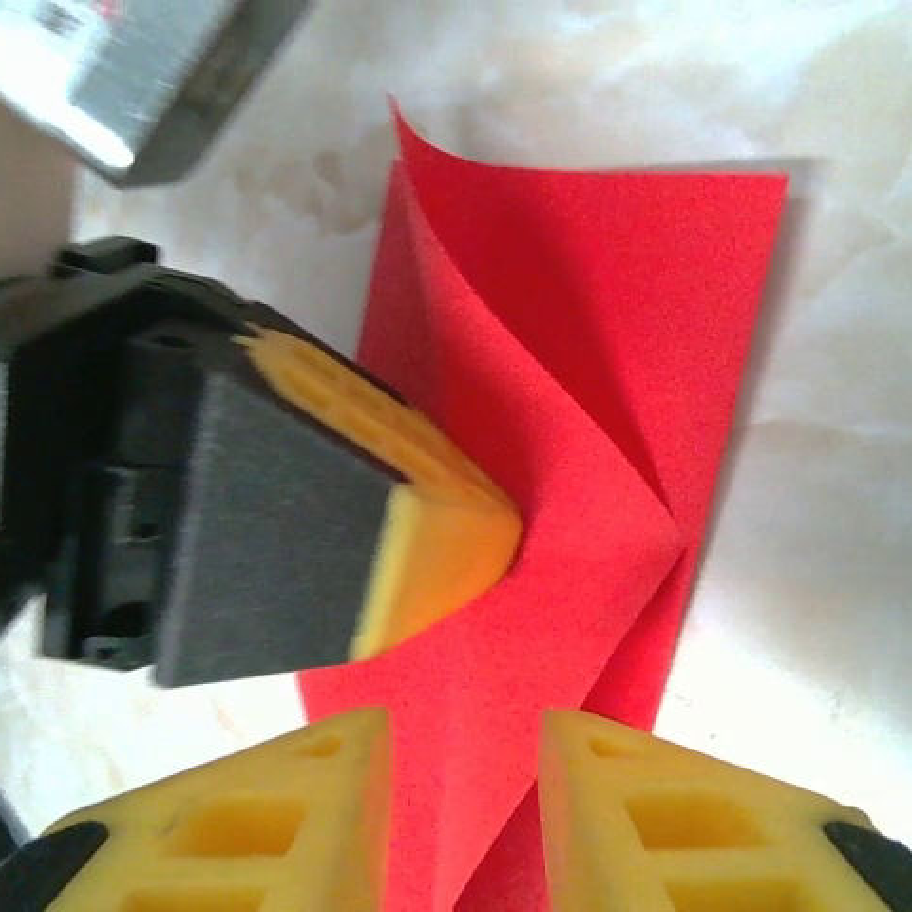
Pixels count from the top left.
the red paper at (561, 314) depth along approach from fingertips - 7.5 cm
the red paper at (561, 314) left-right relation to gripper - right
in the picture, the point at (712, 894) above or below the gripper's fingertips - below
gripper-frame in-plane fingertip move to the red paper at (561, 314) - right by 1.9 cm, up by 3.5 cm
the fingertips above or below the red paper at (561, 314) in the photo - below
